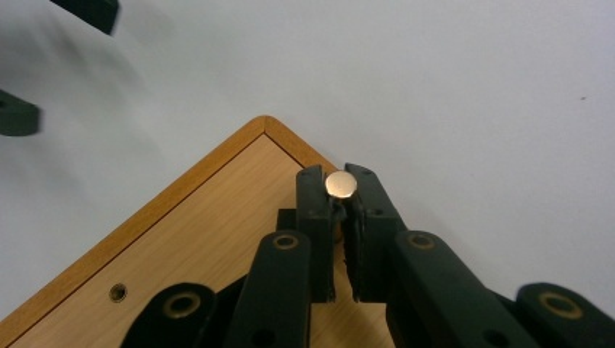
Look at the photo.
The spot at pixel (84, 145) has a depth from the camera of 0.166 m.
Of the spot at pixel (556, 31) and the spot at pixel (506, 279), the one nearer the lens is the spot at pixel (506, 279).
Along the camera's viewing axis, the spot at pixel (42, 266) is 0.138 m out.
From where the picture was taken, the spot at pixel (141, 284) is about 0.088 m away.
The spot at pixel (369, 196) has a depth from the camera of 0.084 m.
